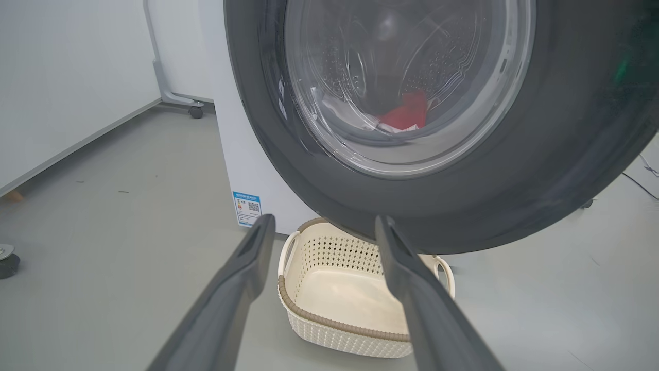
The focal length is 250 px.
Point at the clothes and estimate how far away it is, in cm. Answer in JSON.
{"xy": [407, 110], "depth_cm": 45.9}
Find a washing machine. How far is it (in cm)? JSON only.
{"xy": [232, 155], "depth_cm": 52.6}
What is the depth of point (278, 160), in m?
0.459
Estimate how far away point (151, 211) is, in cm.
71.7
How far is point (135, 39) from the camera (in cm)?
93.1
